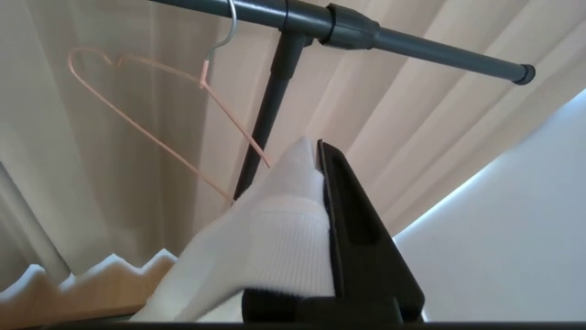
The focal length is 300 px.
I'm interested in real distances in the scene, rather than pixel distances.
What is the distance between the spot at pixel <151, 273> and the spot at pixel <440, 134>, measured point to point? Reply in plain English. It comes to 118 cm.
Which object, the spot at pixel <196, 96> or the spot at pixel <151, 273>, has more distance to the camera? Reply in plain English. The spot at pixel <151, 273>, I'd say.
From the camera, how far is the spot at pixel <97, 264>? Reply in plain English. It's 112 cm away.
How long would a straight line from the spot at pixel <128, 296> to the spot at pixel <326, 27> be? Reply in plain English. Estimated: 125 cm.
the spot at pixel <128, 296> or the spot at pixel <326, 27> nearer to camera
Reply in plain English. the spot at pixel <326, 27>
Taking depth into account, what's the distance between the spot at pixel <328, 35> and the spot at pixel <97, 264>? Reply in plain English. Looks like 125 cm.
